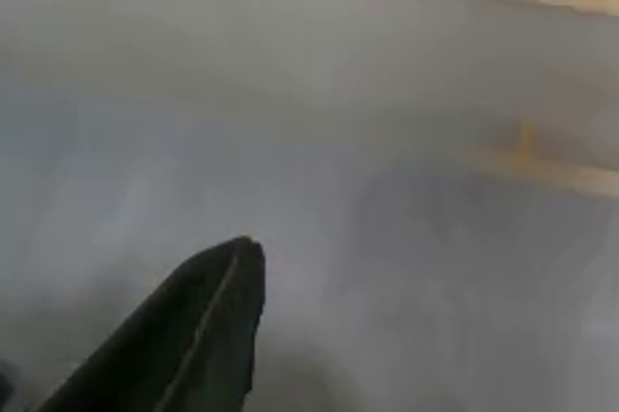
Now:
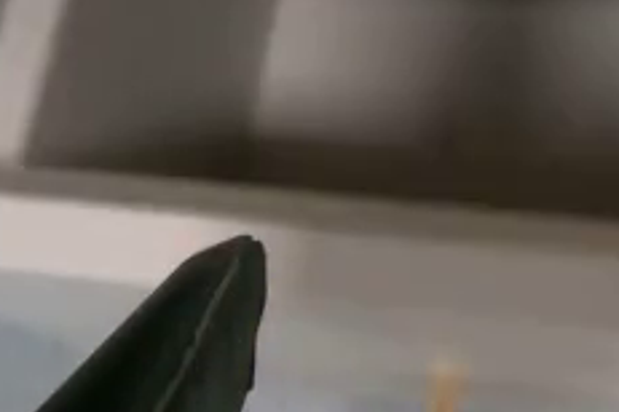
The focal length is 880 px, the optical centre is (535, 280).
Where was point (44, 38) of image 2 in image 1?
out of view
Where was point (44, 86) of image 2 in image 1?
out of view
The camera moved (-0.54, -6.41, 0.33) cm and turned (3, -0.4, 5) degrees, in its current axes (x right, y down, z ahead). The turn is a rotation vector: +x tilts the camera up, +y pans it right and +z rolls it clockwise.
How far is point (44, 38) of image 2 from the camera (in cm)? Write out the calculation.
Match in image 1: out of view, so can't triangulate
Estimated depth ≈ 26.3 cm
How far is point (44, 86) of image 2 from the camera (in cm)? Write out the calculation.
Match in image 1: out of view, so can't triangulate
Estimated depth ≈ 26.4 cm
